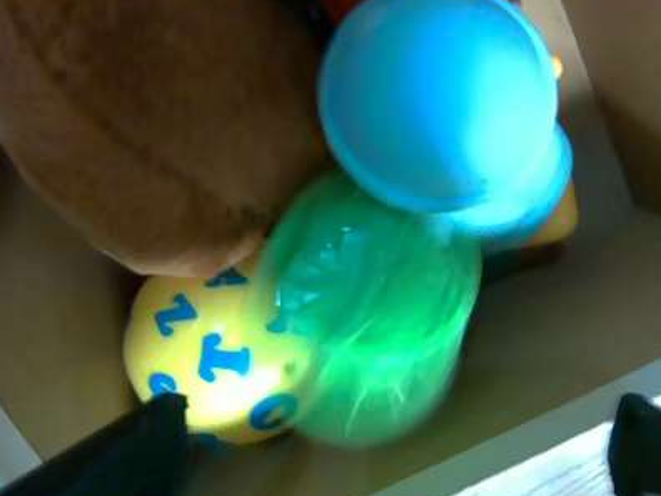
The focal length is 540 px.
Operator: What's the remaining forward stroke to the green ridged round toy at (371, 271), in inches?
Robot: The green ridged round toy at (371, 271) is 1.4 inches ahead.
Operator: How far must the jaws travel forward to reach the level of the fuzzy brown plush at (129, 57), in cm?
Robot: About 4.5 centimetres.
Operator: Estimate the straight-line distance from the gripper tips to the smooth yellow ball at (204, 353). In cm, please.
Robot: About 6.7 centimetres.
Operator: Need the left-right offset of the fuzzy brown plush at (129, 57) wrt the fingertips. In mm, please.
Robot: Best guess: 53 millimetres left.
